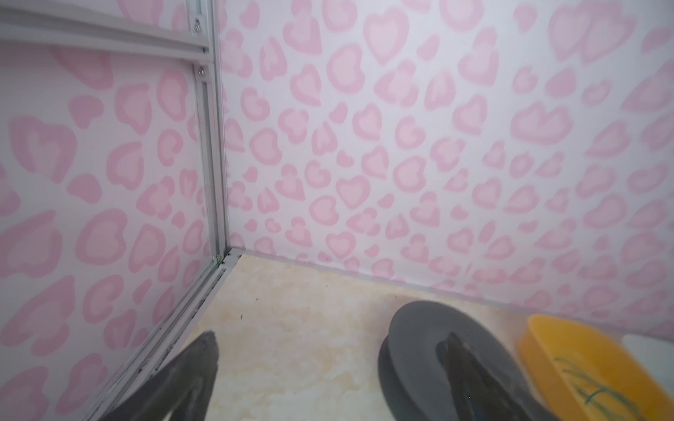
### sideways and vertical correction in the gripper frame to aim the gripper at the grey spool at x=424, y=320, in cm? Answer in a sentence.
The gripper should go 16.8 cm to the right and 24.9 cm down.

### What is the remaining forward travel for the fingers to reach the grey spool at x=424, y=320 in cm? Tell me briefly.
21.7 cm forward.

